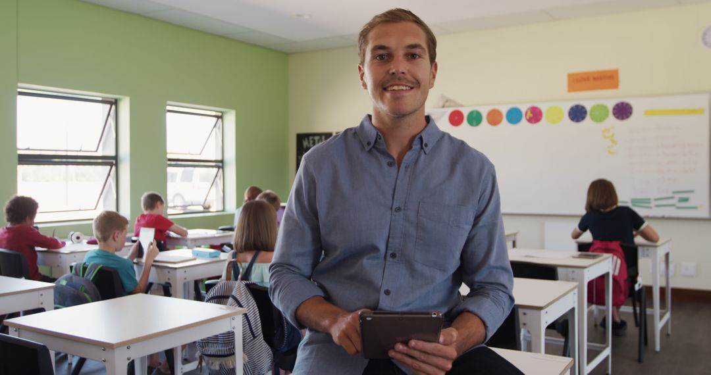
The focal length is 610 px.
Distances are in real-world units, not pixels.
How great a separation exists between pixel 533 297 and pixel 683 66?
4.49 meters

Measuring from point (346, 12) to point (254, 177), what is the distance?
2675 millimetres

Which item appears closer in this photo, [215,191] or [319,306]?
[319,306]

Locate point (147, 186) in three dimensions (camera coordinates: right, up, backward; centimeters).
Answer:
(-225, 1, -661)

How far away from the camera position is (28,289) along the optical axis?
9.82 feet

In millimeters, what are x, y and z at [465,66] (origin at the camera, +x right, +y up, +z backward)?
(1318, 1453, -7375)

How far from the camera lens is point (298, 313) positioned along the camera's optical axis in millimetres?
1484

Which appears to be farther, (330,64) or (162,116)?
(330,64)

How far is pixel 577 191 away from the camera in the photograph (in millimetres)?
6688

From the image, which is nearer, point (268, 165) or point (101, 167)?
point (101, 167)

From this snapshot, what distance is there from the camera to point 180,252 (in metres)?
4.57

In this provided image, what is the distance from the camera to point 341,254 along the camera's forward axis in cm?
152

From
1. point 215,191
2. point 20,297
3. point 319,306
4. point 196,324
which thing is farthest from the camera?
point 215,191

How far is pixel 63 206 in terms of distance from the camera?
6.16 metres

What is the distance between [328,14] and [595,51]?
2.89 meters

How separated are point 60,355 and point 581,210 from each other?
204 inches

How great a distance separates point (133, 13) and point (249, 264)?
13.8ft

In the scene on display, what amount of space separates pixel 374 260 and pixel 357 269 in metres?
0.05

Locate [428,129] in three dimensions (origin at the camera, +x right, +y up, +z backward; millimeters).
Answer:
(191, 150, -1595)

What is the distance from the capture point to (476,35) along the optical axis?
287 inches

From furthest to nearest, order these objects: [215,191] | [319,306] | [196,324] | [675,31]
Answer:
[215,191] → [675,31] → [196,324] → [319,306]

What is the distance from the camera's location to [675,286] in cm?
630

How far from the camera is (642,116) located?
248 inches
